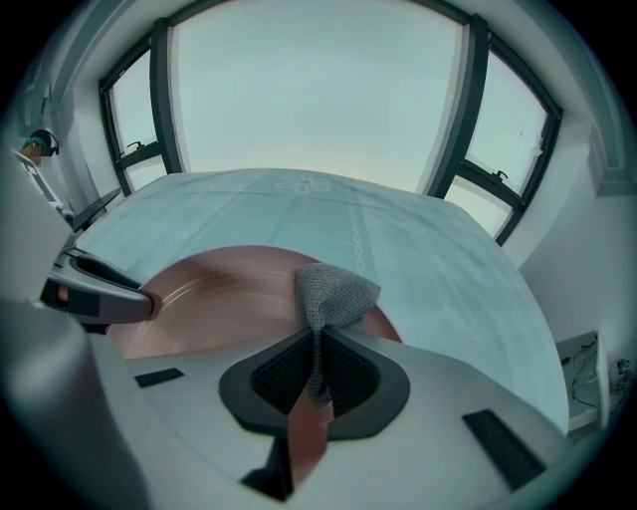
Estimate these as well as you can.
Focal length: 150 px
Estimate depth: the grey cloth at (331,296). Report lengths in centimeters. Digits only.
11.3

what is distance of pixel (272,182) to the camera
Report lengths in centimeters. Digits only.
37.6

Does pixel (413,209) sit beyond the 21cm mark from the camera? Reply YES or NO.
YES.

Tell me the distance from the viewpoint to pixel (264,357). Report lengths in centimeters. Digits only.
6.2

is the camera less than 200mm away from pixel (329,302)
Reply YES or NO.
YES.

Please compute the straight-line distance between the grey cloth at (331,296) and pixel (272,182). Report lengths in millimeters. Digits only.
371

